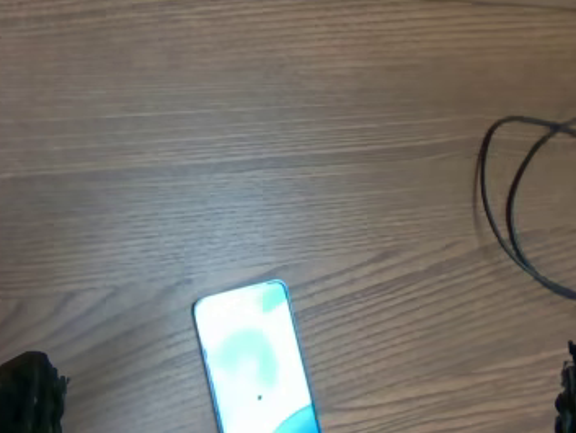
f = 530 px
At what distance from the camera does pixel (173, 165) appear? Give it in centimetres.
It's 43.4 cm away.
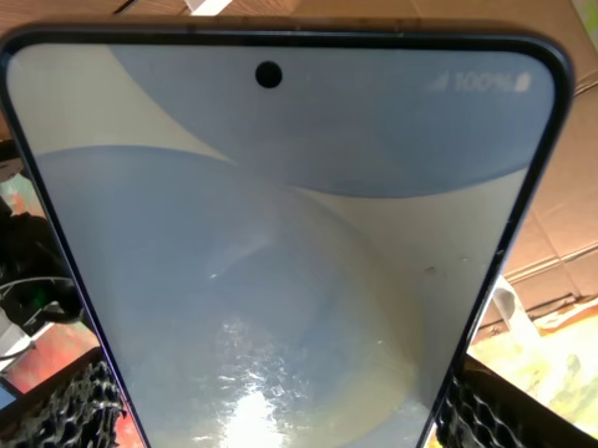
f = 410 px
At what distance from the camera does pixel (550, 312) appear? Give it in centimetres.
It's 95.3 cm away.
